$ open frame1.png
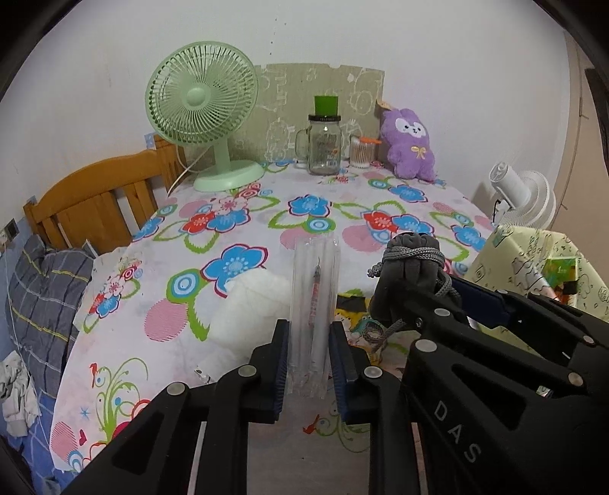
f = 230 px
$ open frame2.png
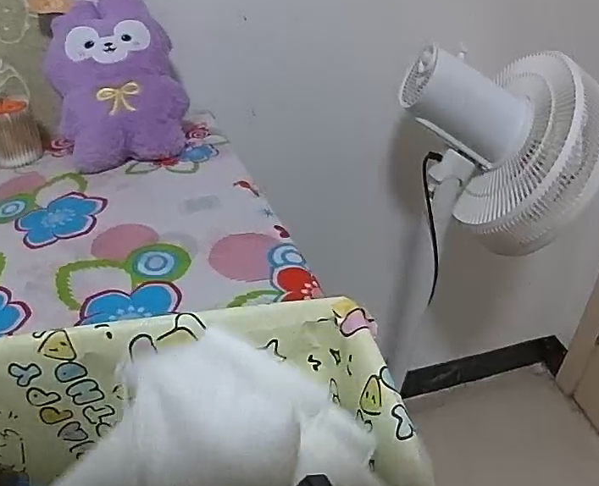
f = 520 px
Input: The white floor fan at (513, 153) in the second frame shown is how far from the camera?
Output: 62.3 cm
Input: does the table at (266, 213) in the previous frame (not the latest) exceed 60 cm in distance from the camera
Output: no
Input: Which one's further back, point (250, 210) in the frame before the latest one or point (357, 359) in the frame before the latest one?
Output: point (250, 210) in the frame before the latest one
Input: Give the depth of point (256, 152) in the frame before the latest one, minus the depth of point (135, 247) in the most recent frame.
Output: 20.4 cm
